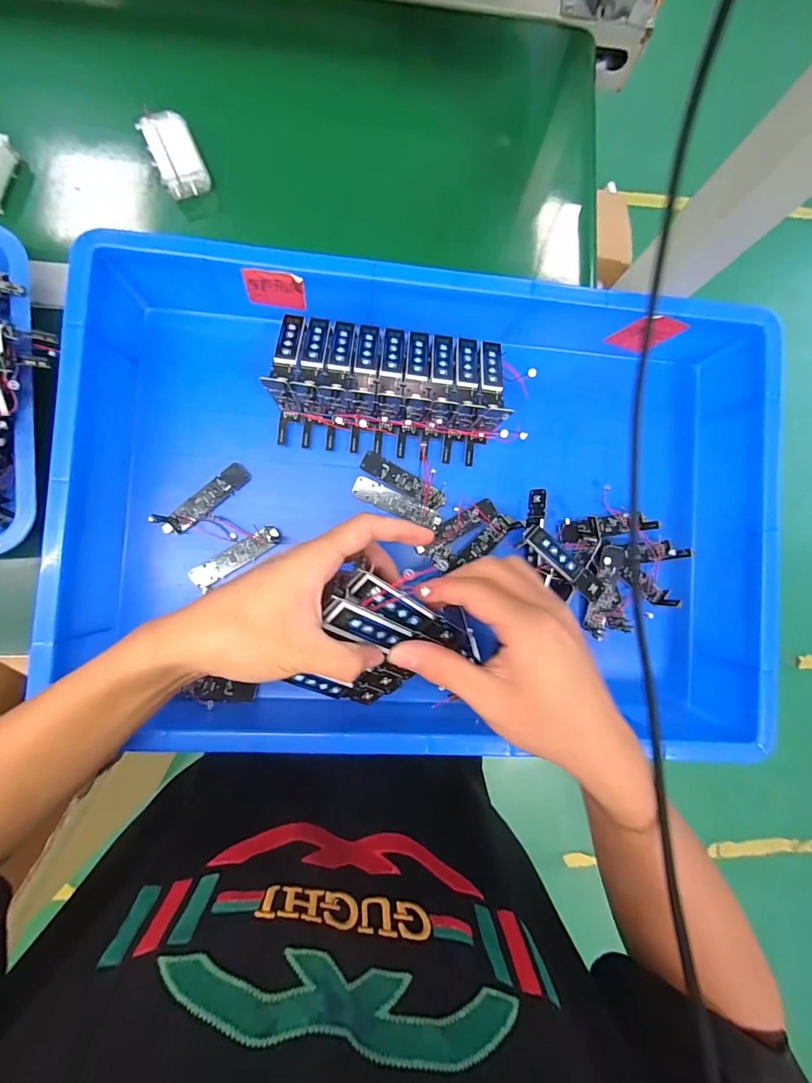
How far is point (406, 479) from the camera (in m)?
0.375
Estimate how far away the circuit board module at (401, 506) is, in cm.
37.6
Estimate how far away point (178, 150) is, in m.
0.367
